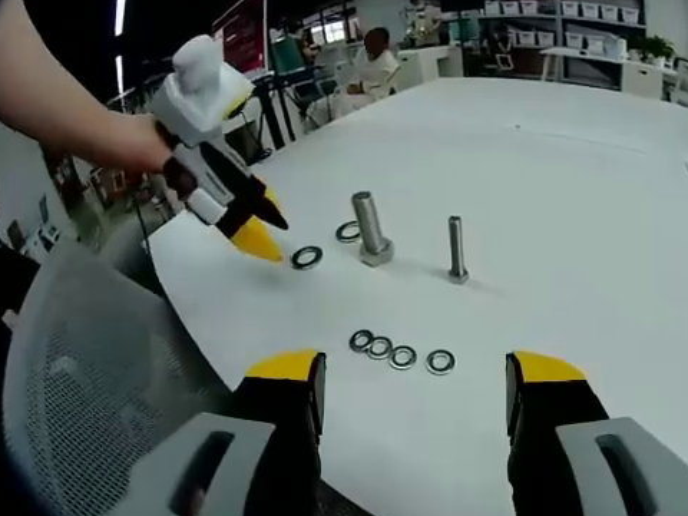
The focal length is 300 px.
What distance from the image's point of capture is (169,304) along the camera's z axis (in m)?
0.33

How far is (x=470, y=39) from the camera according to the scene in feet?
9.70

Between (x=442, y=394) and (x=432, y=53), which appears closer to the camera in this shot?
(x=442, y=394)

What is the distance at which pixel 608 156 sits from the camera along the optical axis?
12.20 inches

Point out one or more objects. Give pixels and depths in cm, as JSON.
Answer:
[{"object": "small washers", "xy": [402, 354], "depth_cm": 20.6}, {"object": "stud", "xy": [373, 227], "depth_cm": 26.8}, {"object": "large washer", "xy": [307, 255], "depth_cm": 33.0}]

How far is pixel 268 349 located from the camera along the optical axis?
24.3 cm

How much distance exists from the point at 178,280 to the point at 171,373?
151 mm

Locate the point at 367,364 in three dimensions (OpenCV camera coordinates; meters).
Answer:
(0.014, 0.077, 0.209)

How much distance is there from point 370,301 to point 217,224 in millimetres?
149

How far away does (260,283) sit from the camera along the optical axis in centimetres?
31.6

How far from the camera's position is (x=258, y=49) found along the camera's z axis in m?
0.60

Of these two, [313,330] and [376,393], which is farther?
[313,330]

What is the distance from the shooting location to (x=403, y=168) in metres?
0.43

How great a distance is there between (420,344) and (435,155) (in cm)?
34.0

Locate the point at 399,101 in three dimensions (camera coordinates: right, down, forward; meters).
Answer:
(0.152, -0.470, 0.812)

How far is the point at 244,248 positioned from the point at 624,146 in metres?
0.58

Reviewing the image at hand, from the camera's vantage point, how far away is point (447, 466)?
0.14m

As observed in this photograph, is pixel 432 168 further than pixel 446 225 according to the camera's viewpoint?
Yes
